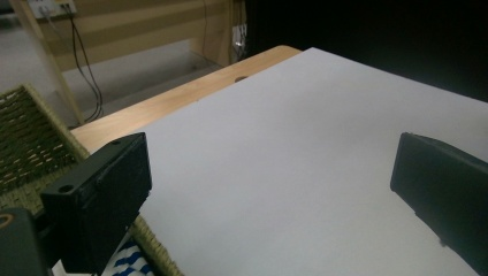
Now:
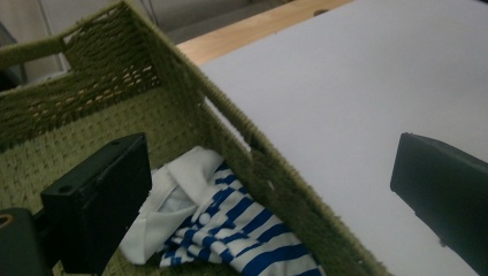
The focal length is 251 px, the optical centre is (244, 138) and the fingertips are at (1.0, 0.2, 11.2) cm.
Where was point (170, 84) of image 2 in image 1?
[80, 161]
